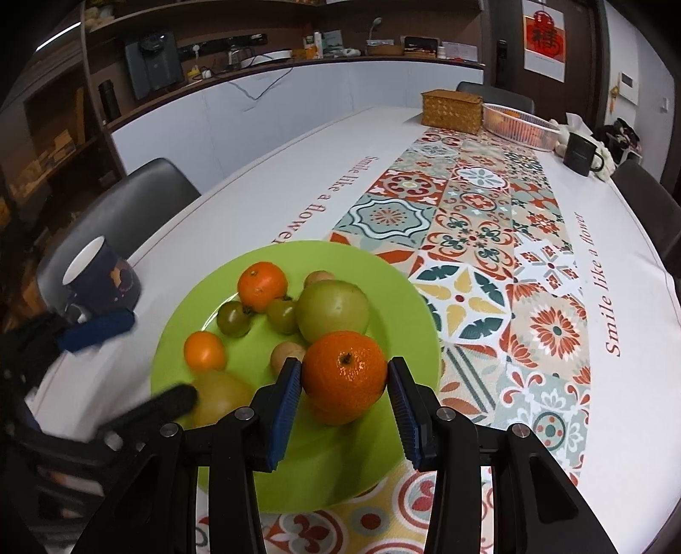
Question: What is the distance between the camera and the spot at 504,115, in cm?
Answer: 47.7cm, roughly.

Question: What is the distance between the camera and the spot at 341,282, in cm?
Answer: Roughly 16.5cm.

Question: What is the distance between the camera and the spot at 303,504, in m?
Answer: It's about 0.106m away.

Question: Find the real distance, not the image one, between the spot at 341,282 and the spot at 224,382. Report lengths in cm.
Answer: 9.3cm

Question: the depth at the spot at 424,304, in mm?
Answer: It's about 184mm away.

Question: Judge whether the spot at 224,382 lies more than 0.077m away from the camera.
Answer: yes

